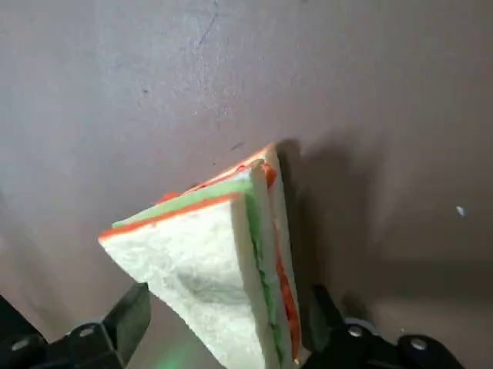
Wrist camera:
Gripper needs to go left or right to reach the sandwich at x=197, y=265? Left
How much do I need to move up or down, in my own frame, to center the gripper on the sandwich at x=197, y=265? Up by 1.9 cm
